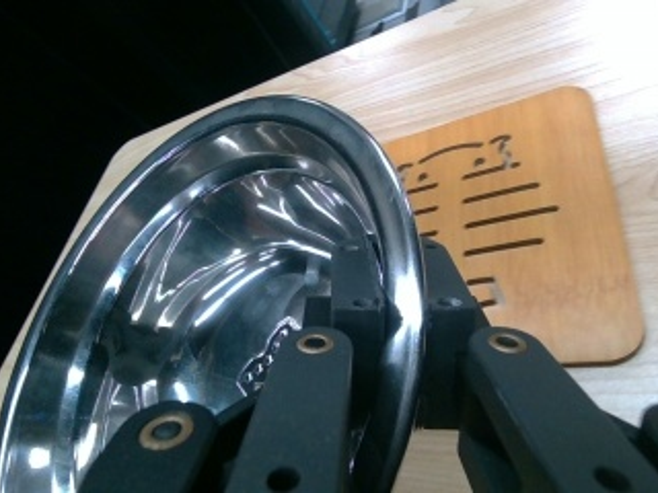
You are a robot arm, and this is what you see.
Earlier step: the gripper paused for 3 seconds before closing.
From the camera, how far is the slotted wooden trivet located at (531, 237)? 19.1 centimetres.
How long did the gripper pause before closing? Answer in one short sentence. It paused for 3 seconds.
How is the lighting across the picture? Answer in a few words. Bright at right, dark at upper left
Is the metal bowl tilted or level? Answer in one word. Tilted
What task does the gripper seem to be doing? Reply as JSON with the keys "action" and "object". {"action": "gripping by the rim", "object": "metal bowl"}
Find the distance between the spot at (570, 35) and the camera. 23.9 centimetres.
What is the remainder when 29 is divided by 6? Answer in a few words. The remainder is 5
